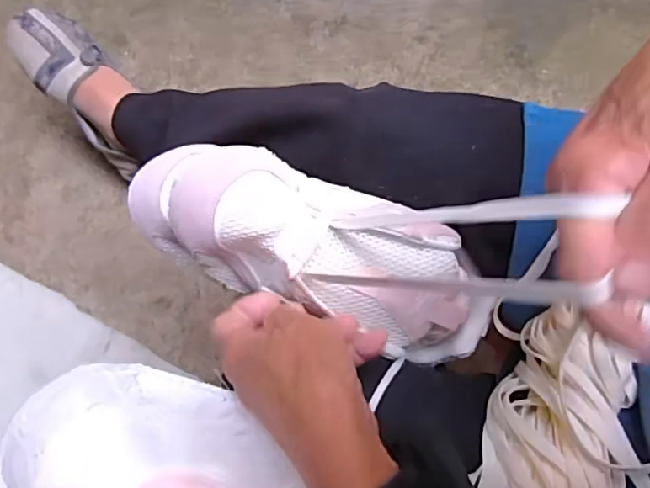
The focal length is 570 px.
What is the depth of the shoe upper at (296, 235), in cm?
36.2
